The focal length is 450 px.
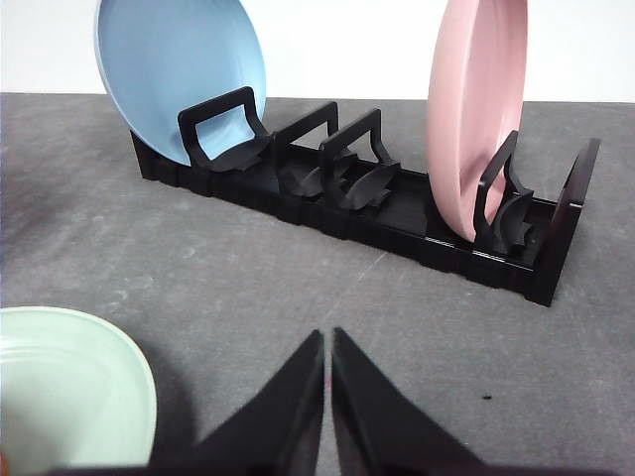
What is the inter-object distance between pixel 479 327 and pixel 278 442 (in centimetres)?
24.4

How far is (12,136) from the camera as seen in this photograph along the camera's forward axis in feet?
1.915

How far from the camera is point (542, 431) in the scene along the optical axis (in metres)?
0.228

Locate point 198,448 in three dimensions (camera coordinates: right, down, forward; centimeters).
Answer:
(-2.0, 3.3, 7.1)

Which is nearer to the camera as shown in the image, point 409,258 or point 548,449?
point 548,449

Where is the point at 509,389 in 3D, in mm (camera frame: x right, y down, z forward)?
(101, 85, 250)

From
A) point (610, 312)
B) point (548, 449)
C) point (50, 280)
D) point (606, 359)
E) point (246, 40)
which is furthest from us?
point (246, 40)

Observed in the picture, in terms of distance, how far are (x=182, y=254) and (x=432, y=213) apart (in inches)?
7.97

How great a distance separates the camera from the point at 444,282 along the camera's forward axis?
1.075ft

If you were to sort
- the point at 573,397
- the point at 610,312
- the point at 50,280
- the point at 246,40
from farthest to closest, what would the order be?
1. the point at 246,40
2. the point at 50,280
3. the point at 610,312
4. the point at 573,397

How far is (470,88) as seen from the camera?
34.9 centimetres

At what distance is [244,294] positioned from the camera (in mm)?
320

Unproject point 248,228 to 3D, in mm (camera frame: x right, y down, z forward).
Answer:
(-68, -7, 391)

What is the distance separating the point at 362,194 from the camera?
0.398 metres

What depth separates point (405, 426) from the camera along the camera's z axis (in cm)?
7.6

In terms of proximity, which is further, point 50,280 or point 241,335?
point 50,280

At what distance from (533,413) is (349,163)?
275 millimetres

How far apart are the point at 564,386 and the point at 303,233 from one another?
0.220 m

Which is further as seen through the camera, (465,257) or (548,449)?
(465,257)

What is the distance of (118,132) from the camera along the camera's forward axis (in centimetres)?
59.0

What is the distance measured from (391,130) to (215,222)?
0.284m

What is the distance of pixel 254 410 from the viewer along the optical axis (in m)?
0.082

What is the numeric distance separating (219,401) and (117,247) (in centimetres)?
18.6
